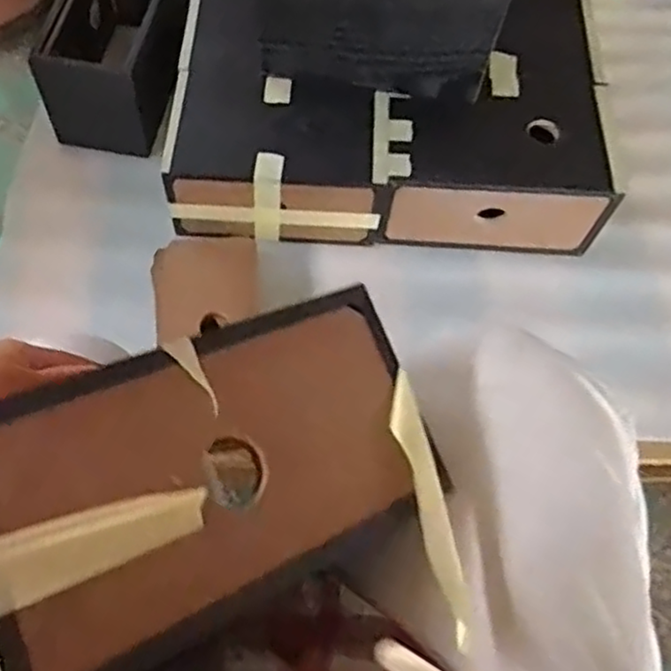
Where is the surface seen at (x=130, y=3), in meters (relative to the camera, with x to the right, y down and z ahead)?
(-0.252, -0.406, 0.820)

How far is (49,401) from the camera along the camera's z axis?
10.25 inches

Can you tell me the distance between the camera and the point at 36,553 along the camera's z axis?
24.3cm

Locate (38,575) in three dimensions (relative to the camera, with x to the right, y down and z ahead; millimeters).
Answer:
(-105, 84, 242)

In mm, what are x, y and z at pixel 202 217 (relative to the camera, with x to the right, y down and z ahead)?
(-137, -121, 705)

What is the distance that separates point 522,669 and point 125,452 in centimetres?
20.5

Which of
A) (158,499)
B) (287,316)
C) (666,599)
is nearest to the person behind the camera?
(158,499)

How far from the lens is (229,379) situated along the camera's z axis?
307 mm

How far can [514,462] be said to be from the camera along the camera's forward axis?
1.219 feet

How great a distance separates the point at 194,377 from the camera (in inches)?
11.71

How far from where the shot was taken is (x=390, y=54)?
2.190ft

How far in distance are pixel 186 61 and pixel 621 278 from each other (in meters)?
0.49

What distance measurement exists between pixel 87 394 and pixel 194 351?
0.167ft

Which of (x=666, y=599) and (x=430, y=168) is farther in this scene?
(x=666, y=599)

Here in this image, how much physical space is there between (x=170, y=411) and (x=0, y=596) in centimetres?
9.0

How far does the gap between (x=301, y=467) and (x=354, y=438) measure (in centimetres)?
3.2

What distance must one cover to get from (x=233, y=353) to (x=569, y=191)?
0.47 metres

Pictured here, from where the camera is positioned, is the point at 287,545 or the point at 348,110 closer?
the point at 287,545

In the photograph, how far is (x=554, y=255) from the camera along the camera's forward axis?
2.505 ft

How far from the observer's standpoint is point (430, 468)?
1.138 feet

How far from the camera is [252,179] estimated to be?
0.66 metres

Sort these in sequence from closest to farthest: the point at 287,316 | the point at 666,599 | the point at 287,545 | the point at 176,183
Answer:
1. the point at 287,545
2. the point at 287,316
3. the point at 176,183
4. the point at 666,599
